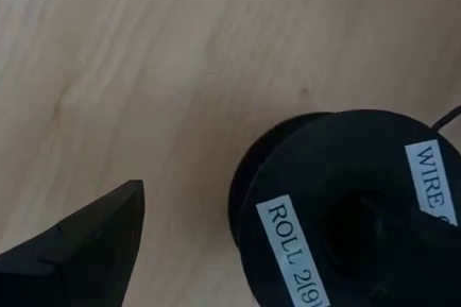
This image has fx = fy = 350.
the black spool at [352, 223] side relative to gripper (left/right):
Right.
